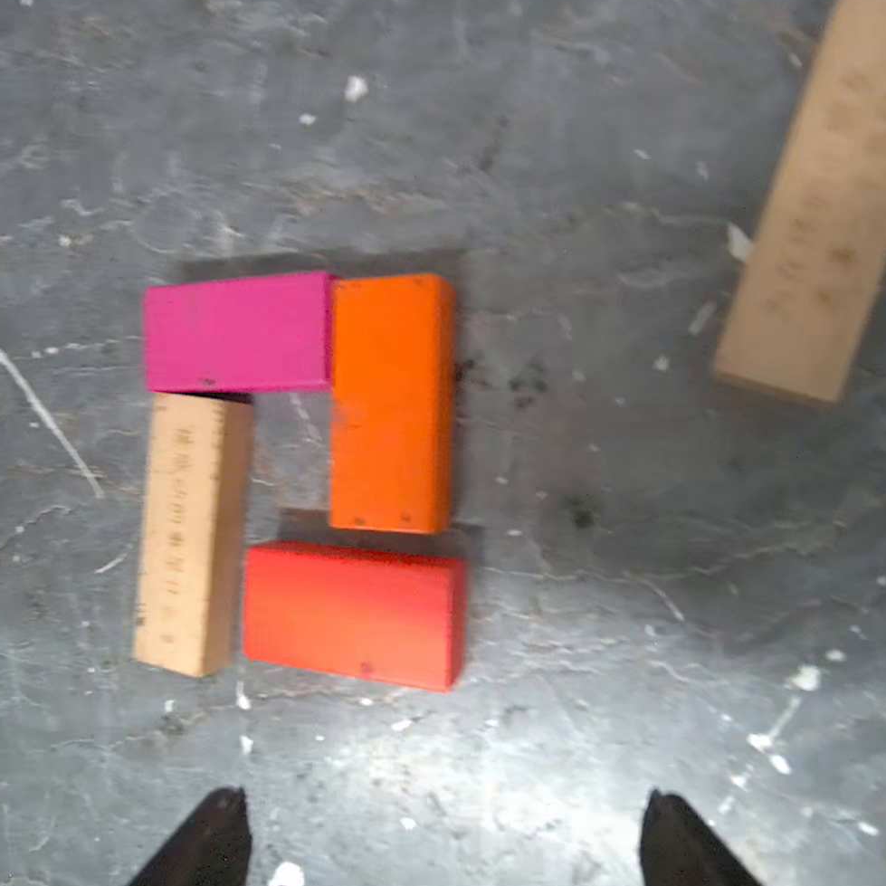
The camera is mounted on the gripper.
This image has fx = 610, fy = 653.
1. aligned with the orange block at (391,433) within 20 mm?
nope
2. Sideways move to line up with the magenta wooden block at (228,334), please. (in mm)
63 left
3. Forward gap along the tool axis between gripper tips and the orange block at (391,433) in mm? Number only.
80
